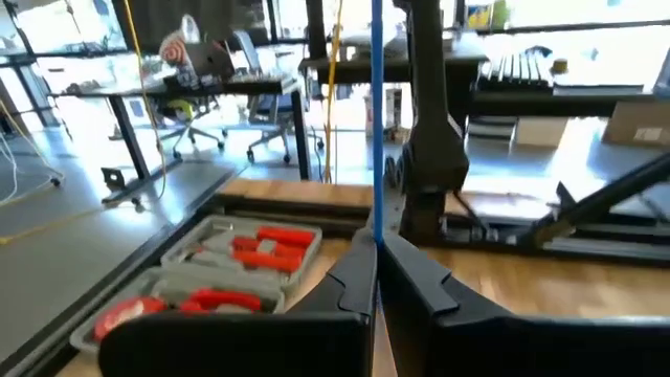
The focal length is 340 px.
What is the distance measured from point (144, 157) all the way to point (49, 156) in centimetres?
79.3

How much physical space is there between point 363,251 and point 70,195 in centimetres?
260.1

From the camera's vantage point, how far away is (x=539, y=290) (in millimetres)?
318

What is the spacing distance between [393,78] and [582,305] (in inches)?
12.25

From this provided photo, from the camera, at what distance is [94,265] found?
154.7 cm

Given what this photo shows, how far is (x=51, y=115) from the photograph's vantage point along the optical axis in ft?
10.52

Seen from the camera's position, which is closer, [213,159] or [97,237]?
[97,237]

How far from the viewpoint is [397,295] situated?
0.08 meters

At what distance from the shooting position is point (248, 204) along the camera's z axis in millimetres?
452

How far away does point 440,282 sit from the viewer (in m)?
0.07

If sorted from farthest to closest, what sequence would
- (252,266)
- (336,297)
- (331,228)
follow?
(331,228) → (252,266) → (336,297)

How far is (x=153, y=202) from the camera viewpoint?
1.95 m

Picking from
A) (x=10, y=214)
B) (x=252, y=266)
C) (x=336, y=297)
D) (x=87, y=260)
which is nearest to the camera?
(x=336, y=297)

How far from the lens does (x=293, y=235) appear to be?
1.278ft

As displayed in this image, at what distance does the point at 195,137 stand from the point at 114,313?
265.8cm

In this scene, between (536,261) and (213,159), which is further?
(213,159)

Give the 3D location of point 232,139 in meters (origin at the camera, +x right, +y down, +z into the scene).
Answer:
(-0.815, -0.403, 2.622)

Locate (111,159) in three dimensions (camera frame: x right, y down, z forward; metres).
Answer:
(-1.654, -0.234, 2.450)

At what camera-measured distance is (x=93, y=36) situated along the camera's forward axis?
1.99 meters

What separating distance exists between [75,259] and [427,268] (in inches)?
78.57

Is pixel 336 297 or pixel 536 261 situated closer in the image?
pixel 336 297

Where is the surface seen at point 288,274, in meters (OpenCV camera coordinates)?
(-0.051, 0.086, 0.351)

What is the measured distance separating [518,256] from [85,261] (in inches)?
73.29
